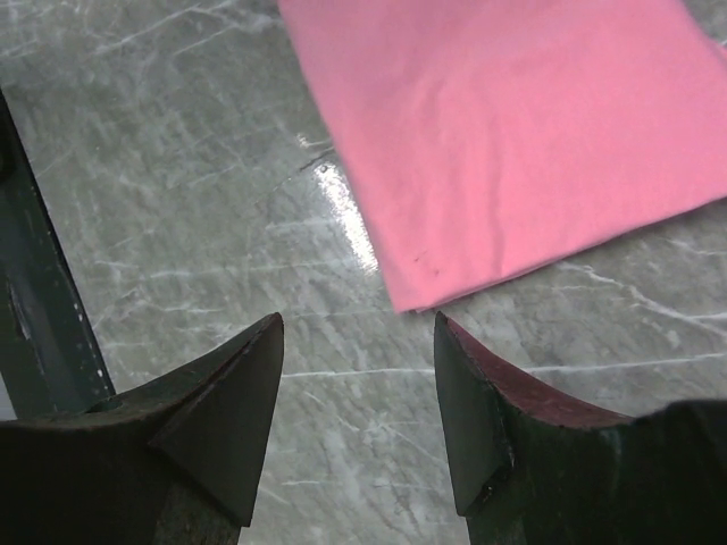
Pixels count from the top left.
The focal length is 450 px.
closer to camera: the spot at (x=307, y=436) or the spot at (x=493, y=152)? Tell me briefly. Pretty sure it's the spot at (x=493, y=152).
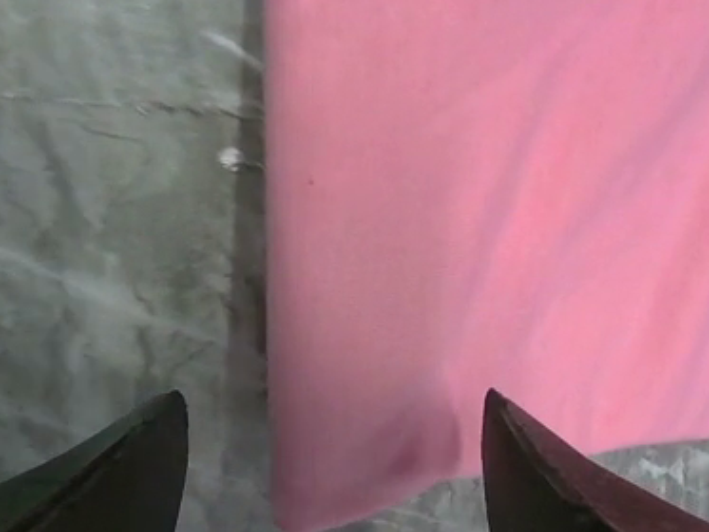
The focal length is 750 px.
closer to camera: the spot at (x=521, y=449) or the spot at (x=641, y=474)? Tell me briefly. Pretty sure it's the spot at (x=521, y=449).
